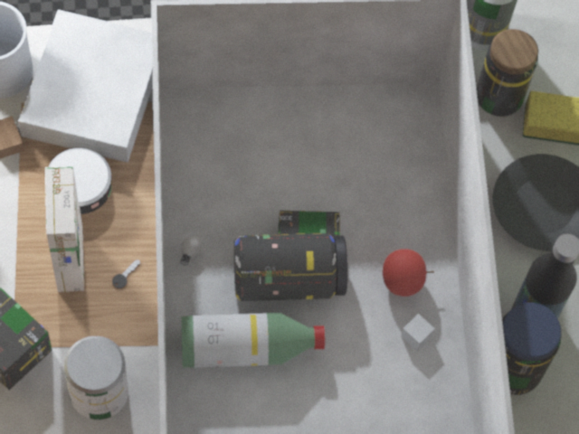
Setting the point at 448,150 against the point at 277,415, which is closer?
the point at 277,415

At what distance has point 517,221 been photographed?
7.408 ft

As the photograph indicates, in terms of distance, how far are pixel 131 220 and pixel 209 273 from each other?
0.129m

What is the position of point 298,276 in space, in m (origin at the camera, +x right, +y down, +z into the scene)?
(0.012, 0.075, 2.133)

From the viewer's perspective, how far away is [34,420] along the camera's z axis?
6.947 ft

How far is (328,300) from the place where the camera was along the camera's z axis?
7.226ft

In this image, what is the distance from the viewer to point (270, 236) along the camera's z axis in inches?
84.97

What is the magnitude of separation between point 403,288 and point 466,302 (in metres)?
0.084

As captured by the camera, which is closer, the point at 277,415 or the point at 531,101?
the point at 277,415

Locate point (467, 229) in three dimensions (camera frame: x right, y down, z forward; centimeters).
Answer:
(22.7, 1.6, 214.9)

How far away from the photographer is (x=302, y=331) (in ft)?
6.983

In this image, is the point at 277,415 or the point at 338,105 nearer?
the point at 277,415

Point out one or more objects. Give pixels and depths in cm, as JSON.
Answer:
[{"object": "plate", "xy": [538, 200], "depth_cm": 227.8}, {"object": "can", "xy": [96, 377], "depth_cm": 203.0}]

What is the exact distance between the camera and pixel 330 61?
227.6 centimetres

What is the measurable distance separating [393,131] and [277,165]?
16.8cm

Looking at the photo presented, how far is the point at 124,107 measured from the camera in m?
2.259

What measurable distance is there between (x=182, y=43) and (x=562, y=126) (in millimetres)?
527

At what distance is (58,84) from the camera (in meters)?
2.268
